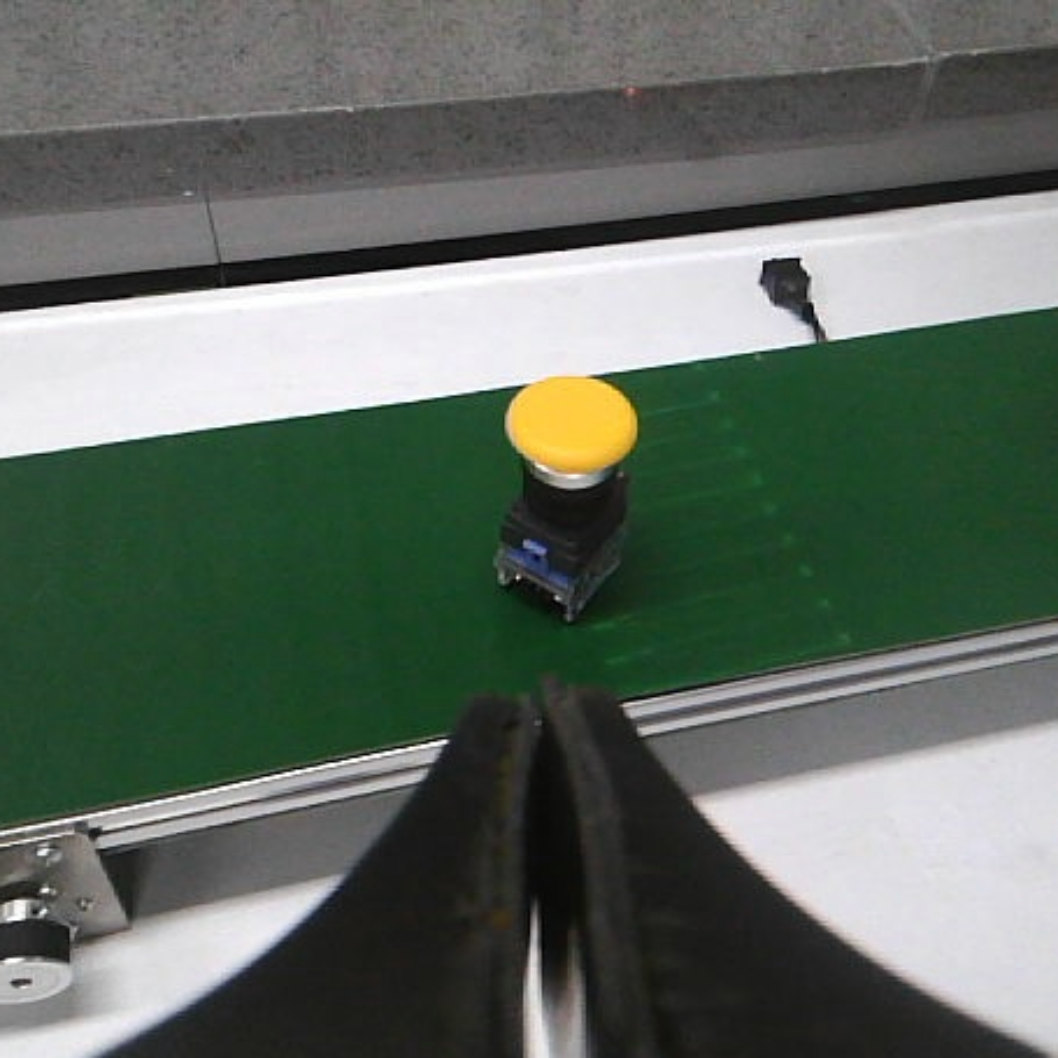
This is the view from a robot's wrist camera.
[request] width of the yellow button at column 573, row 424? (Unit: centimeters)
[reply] about 3.6 centimetres
